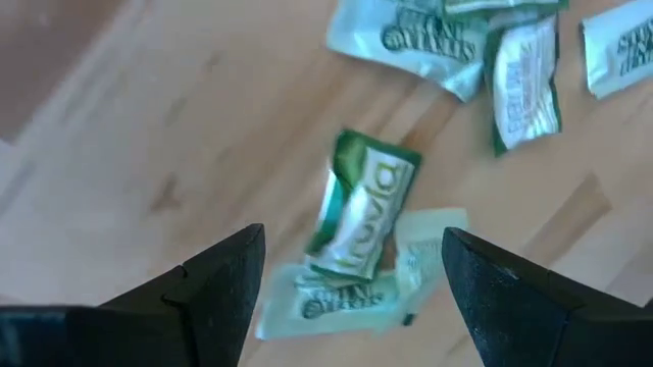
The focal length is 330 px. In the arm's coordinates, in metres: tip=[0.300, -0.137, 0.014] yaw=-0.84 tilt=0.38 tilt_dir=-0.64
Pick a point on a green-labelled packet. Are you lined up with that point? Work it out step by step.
Green-labelled packet: pixel (374, 167)
Spot straight below the gripper: (345, 231)
Error right in the image ~ 0.011 m
Error up in the image ~ 0.023 m
Image right, in the arm's axes = (cos(yaw), sin(yaw)) = (cos(-0.84), sin(-0.84)) = (0.667, -0.745)
Image up, in the arm's axes = (-sin(yaw), cos(yaw)) = (0.745, 0.667)
Move = error right * image right + error up * image up = 0.011 * (0.667, -0.745) + 0.023 * (0.745, 0.667) = (0.024, 0.007) m
Target = tip + move = (0.300, -0.137) + (0.024, 0.007) = (0.324, -0.130) m
Length of the move = sqrt(0.024**2 + 0.007**2) = 0.025 m
Lined up (within 0.02 m)? 0.025 >= 0.02, so no
